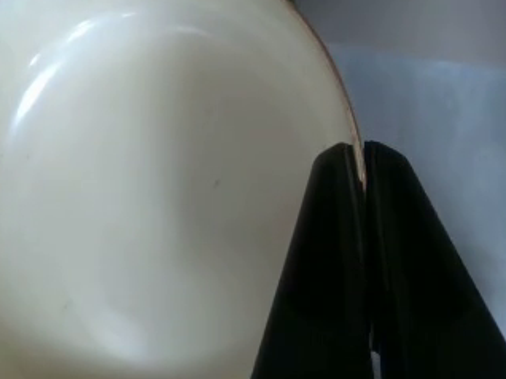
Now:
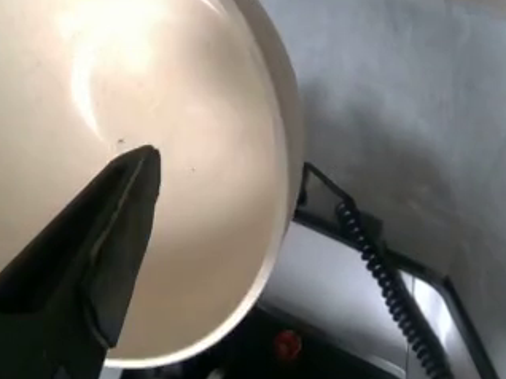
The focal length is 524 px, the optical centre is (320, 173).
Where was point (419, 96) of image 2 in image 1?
hidden
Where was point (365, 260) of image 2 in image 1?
hidden
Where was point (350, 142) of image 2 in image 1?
hidden
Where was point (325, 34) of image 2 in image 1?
hidden
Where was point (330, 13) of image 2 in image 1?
hidden
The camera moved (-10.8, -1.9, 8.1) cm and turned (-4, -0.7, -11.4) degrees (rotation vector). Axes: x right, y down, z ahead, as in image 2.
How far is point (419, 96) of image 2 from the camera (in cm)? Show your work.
In image 1: hidden, so can't triangulate
Estimated depth: about 70.1 cm
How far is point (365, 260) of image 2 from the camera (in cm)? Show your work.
In image 1: hidden, so can't triangulate
Estimated depth: about 49.1 cm
